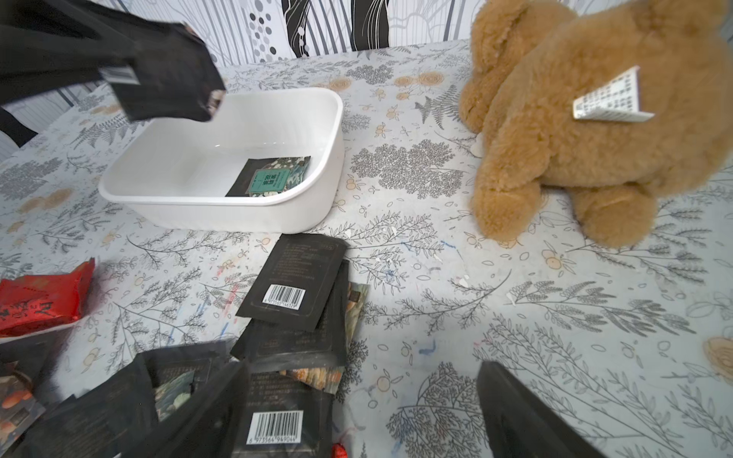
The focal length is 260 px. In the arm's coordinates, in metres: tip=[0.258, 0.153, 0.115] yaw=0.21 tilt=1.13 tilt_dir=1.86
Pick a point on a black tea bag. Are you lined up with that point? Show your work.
Black tea bag: pixel (276, 349)
Spot straight below the gripper: (389, 407)
Error right in the image ≈ -0.082 m
Error up in the image ≈ 0.034 m
Image right, in the arm's axes = (cos(yaw), sin(yaw)) = (cos(0.21), sin(0.21)) = (0.978, 0.208)
Image up, in the arm's axes = (-sin(yaw), cos(yaw)) = (-0.208, 0.978)
Move = error right × image right + error up × image up = -0.082 × (0.978, 0.208) + 0.034 × (-0.208, 0.978) = (-0.087, 0.016) m
New position = tip + move = (0.258, 0.153) + (-0.087, 0.016) = (0.171, 0.169) m
Distance to move = √((-0.087)² + 0.016²) = 0.088 m
Lined up (within 0.02 m)? 0.088 ≥ 0.02, so no
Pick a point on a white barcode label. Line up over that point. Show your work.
White barcode label: pixel (273, 426)
Spot straight below the gripper: (389, 407)
Error right in the image ≈ -0.077 m
Error up in the image ≈ -0.010 m
Image right, in the arm's axes = (cos(yaw), sin(yaw)) = (cos(0.21), sin(0.21)) = (0.978, 0.208)
Image up, in the arm's axes = (-sin(yaw), cos(yaw)) = (-0.208, 0.978)
Move = error right × image right + error up × image up = -0.077 × (0.978, 0.208) + (-0.010) × (-0.208, 0.978) = (-0.073, -0.026) m
New position = tip + move = (0.258, 0.153) + (-0.073, -0.026) = (0.185, 0.127) m
Distance to move = √((-0.073)² + (-0.026)²) = 0.077 m
Lined up to begin with (within 0.02 m)? 0.077 ≥ 0.02, so no
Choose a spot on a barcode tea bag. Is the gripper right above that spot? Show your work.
Barcode tea bag: pixel (288, 293)
Spot straight below the gripper: (389, 407)
Error right in the image ≈ -0.079 m
Error up in the image ≈ 0.075 m
Image right, in the arm's axes = (cos(yaw), sin(yaw)) = (cos(0.21), sin(0.21)) = (0.978, 0.208)
Image up, in the arm's axes = (-sin(yaw), cos(yaw)) = (-0.208, 0.978)
Move = error right × image right + error up × image up = -0.079 × (0.978, 0.208) + 0.075 × (-0.208, 0.978) = (-0.093, 0.057) m
New position = tip + move = (0.258, 0.153) + (-0.093, 0.057) = (0.165, 0.210) m
Distance to move = √((-0.093)² + 0.057²) = 0.109 m
Lined up (within 0.02 m)? 0.109 ≥ 0.02, so no
